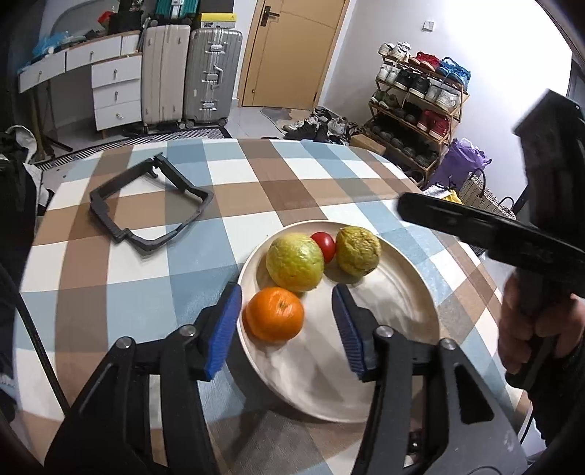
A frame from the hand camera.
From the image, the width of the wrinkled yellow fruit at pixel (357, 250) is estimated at 4.5 cm.
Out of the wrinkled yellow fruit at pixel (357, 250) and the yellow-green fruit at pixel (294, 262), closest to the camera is the yellow-green fruit.
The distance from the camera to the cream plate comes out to 22.3 cm.
